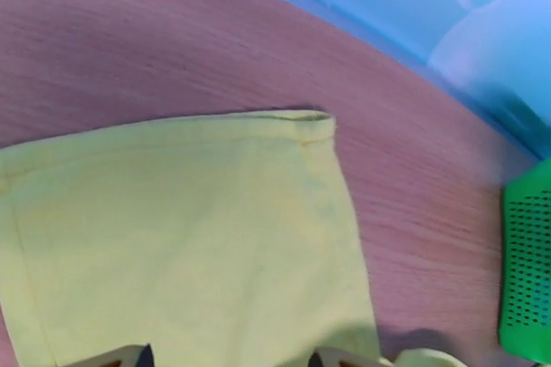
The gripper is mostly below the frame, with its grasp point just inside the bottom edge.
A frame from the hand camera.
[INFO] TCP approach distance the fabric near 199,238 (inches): 4
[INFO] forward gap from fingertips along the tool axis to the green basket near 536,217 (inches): 7
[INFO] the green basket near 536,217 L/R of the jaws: right
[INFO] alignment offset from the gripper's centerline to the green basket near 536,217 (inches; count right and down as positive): [12, 3]
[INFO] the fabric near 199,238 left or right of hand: left
